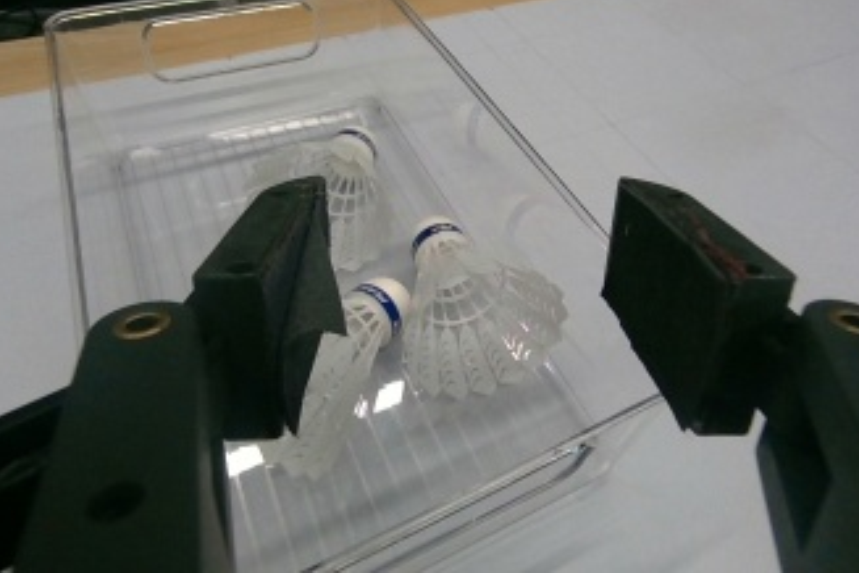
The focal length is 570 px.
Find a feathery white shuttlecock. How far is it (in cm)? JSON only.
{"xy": [376, 303], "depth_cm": 22.1}
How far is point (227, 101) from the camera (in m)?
0.34
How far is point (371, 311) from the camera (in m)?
0.22
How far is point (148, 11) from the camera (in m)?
0.26
